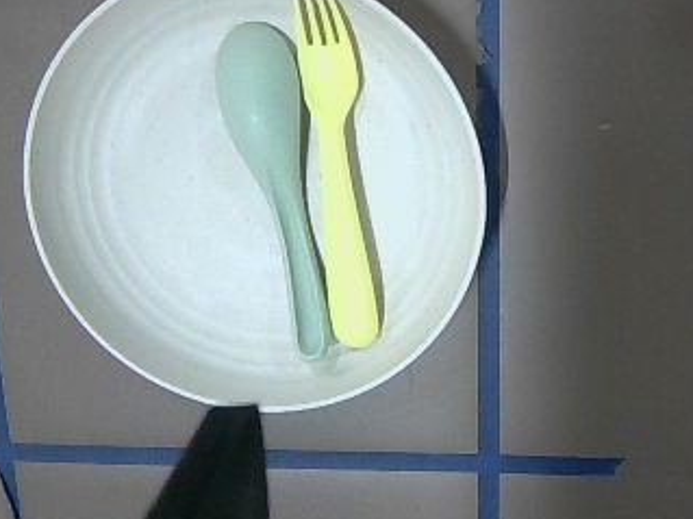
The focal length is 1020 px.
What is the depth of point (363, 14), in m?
0.418
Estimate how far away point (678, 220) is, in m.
0.446
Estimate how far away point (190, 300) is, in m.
0.465
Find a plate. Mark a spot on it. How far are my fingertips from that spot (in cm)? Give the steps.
Where the fingertips would meet: pixel (566, 429), depth ~ 15.9 cm
Plate: pixel (153, 231), depth ~ 45.9 cm
Ahead = object depth - fingertip depth = 45.9 - 15.9 = 30.0 cm
Right of the fingertips ~ -16.5 cm
Down from the fingertips ~ -1.7 cm
Straight-line distance = sqrt(ahead**2 + right**2 + down**2) = sqrt(30.0**2 + (-16.5)**2 + (-1.7)**2) = 34.3 cm
